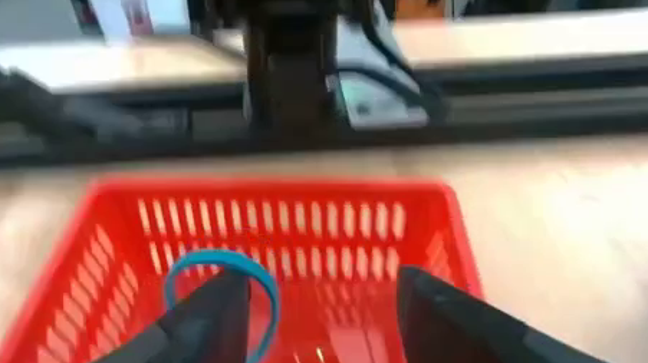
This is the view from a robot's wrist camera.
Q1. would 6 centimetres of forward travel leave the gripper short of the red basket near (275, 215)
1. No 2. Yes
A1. 2. Yes

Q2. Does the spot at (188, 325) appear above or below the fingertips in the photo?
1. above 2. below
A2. 2. below

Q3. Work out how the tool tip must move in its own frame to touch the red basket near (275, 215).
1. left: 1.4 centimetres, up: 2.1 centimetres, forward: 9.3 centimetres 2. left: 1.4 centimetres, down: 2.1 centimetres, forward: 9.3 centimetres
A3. 2. left: 1.4 centimetres, down: 2.1 centimetres, forward: 9.3 centimetres

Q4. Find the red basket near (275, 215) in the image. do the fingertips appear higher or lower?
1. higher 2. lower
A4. 2. lower

